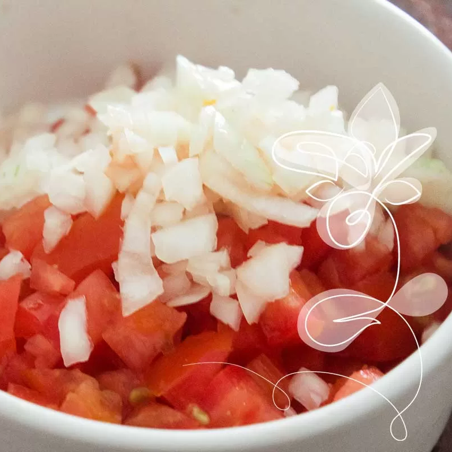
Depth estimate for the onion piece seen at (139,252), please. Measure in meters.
0.183m
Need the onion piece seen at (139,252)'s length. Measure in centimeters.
2.5cm
